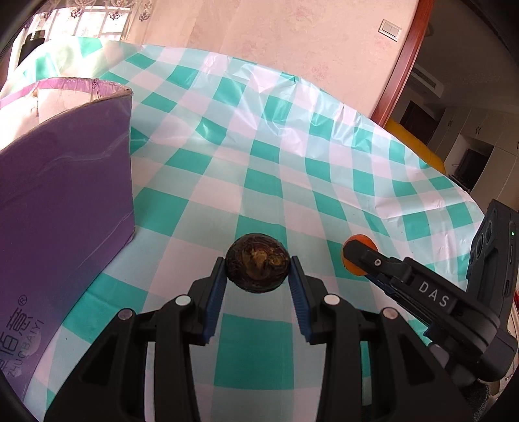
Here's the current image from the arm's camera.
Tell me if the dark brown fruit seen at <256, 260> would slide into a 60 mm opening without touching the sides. Yes
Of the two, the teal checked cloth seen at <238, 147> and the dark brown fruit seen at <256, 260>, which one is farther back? The teal checked cloth
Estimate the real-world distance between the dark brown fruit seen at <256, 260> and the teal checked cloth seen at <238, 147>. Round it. 0.29 m
